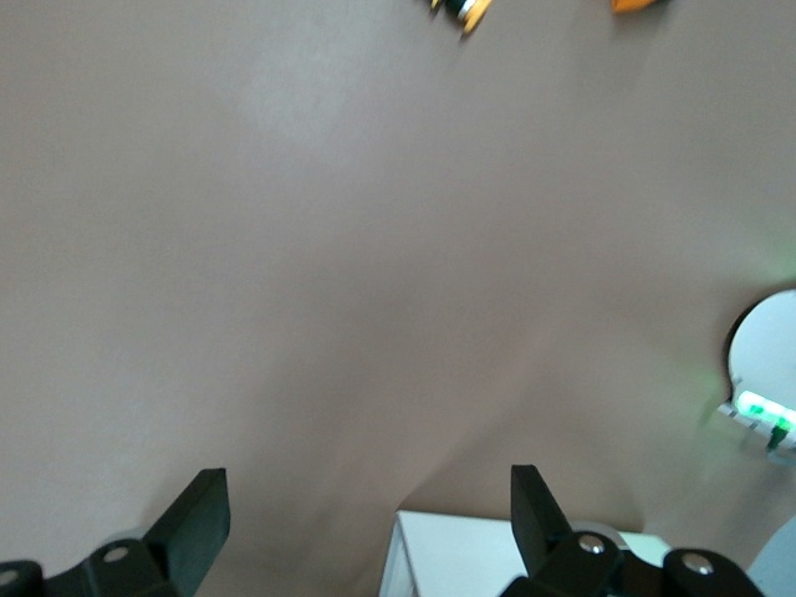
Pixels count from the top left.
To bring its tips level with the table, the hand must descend 13.6 inches.
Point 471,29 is 0.7 inches above the table.
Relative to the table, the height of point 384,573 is 0.6 inches.
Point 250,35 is 0.0 inches above the table.
